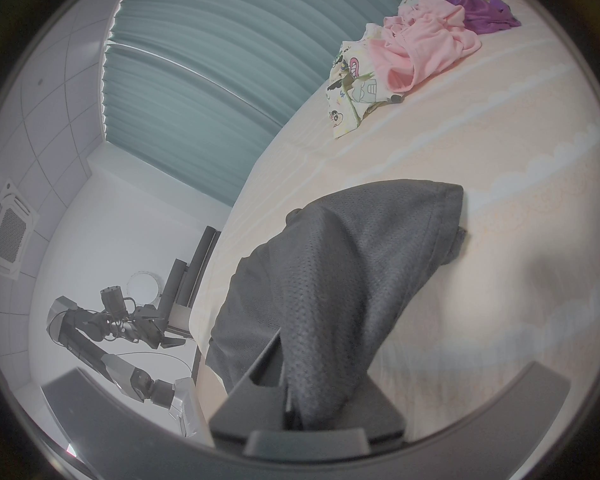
Prompt: Say the depth of point (303, 139).
A: 267mm
B: 409mm
Response: B: 409mm

Prompt: Is point (319, 137) nearer the camera than point (208, 226) is?
A: No
B: Yes
Response: B: Yes

Prompt: If you stretched a string from point (319, 137) straight to point (208, 226), how long would it be?
A: 2455mm
B: 1513mm
Response: A: 2455mm

Prompt: distance camera point (292, 98)
A: 559mm
B: 267mm
C: 2450mm
D: 1170mm
Response: D: 1170mm

Prompt: Tell me the distance between the camera and point (277, 163).
A: 249mm
B: 1145mm
C: 534mm
Response: C: 534mm

Prompt: How much distance separates the camera from point (190, 175)?
A: 8519mm
B: 2032mm
C: 4160mm
D: 992mm
Response: B: 2032mm

Prompt: Distance of point (392, 360) from the lens?
A: 246mm
B: 69mm
C: 131mm
D: 37mm
Response: B: 69mm

